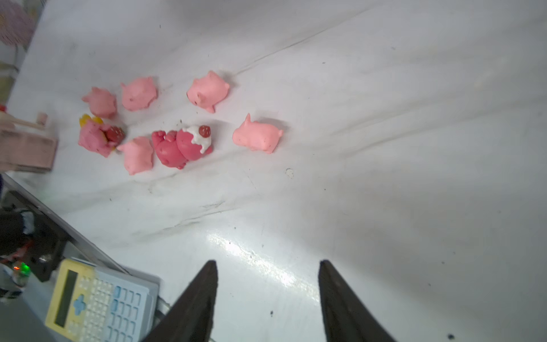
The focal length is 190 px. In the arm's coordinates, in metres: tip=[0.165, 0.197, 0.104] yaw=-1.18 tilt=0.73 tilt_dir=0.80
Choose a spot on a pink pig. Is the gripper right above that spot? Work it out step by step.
Pink pig: at (208, 91)
Spot straight below the gripper: (298, 237)
Offset right in the picture ≈ -0.088 m
Offset up in the picture ≈ 0.142 m
Picture right, in the arm's axes = (cos(yaw), sin(yaw)) = (cos(-1.18), sin(-1.18)) = (0.381, -0.925)
Picture up, in the arm's axes = (-sin(yaw), cos(yaw)) = (0.925, 0.381)
Move = offset right * picture right + offset up * picture up = -0.088 * (0.381, -0.925) + 0.142 * (0.925, 0.381) = (0.098, 0.136) m
Target = tip + move = (0.165, 0.197) + (0.098, 0.136) = (0.263, 0.333) m
Length of the move = sqrt(0.098^2 + 0.136^2) = 0.168 m
Lined up (within 0.02 m)? 0.168 >= 0.02, so no
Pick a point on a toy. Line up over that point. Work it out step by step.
Toy: at (257, 136)
Spot straight below the gripper: (298, 237)
Offset right in the picture ≈ -0.030 m
Offset up in the picture ≈ 0.088 m
Picture right, in the arm's axes = (cos(yaw), sin(yaw)) = (cos(-1.18), sin(-1.18)) = (0.381, -0.925)
Picture up, in the arm's axes = (-sin(yaw), cos(yaw)) = (0.925, 0.381)
Move = offset right * picture right + offset up * picture up = -0.030 * (0.381, -0.925) + 0.088 * (0.925, 0.381) = (0.070, 0.061) m
Target = tip + move = (0.165, 0.197) + (0.070, 0.061) = (0.235, 0.258) m
Length of the move = sqrt(0.070^2 + 0.061^2) = 0.093 m
Lined up already (within 0.02 m)? 0.093 >= 0.02, so no
